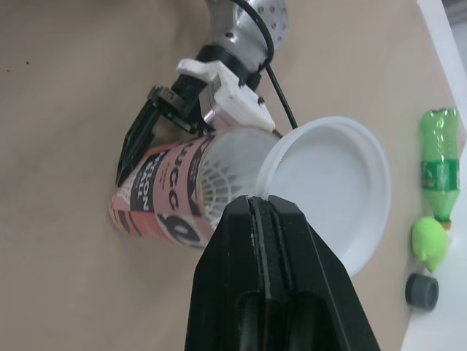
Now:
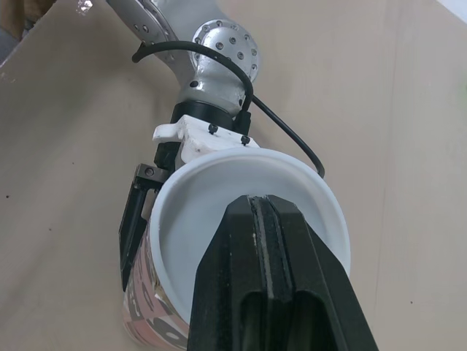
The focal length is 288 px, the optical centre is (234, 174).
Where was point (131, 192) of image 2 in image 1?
[148, 107]
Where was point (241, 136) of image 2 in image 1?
[257, 97]
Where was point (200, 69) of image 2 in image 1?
[238, 24]
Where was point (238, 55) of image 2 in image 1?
[272, 24]
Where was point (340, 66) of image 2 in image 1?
[338, 61]
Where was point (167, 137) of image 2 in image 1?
[194, 73]
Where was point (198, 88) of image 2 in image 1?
[231, 39]
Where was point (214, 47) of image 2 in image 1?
[256, 9]
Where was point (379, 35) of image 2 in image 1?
[376, 46]
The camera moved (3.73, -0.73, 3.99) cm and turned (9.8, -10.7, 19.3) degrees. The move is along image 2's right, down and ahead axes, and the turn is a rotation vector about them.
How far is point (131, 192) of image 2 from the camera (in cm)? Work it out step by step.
Same point in image 1: (148, 107)
Lens distortion: small
Without the rotation = (148, 107) rotated by (-9.8, 10.7, -19.3) degrees = (196, 180)
Disparity in x = 196 - 131 = 65 px
Pixels from centre = 196 - 234 = -38 px
Depth = (focal length · move right - pixels from centre · move ahead) / disparity = (288 · 3.73 - (-38) · 3.99) / 65 = (1074.24 - (-151.62)) / 65 = 1225.86 / 65 = 18.9 cm
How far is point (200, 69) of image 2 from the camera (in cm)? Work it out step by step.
Same point in image 1: (238, 24)
Lens distortion: small
Without the rotation = (238, 24) rotated by (-9.8, 10.7, -19.3) degrees = (250, 79)
Disparity in x = 250 - 200 = 50 px
Pixels from centre = 250 - 234 = 16 px
Depth = (focal length · move right - pixels from centre · move ahead) / disparity = (288 · 3.73 - 16 · 3.99) / 50 = (1074.24 - 63.84) / 50 = 1010.4 / 50 = 20.2 cm
